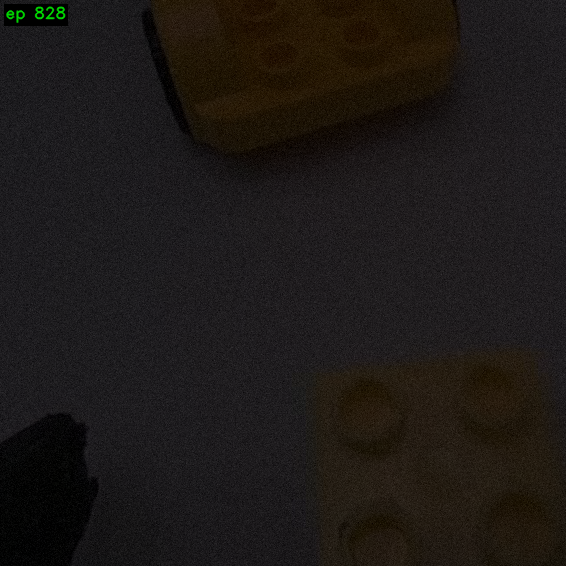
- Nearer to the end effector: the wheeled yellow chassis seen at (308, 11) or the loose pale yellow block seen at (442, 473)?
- The loose pale yellow block.
